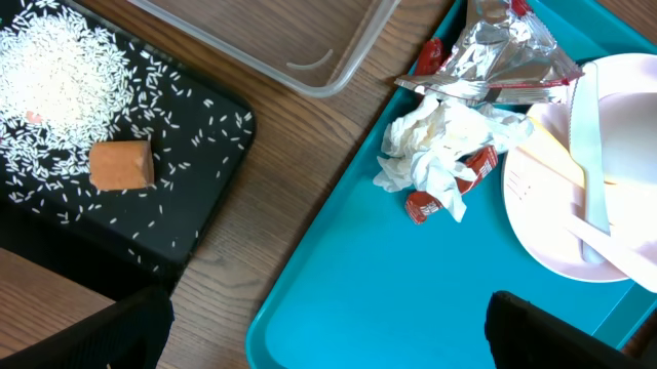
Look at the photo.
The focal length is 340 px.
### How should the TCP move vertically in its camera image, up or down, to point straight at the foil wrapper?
up

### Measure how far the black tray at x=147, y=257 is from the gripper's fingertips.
25.3 cm

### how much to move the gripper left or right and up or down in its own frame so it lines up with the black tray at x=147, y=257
left: 15.9 cm; down: 11.3 cm

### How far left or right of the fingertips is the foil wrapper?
right: 12.6 cm

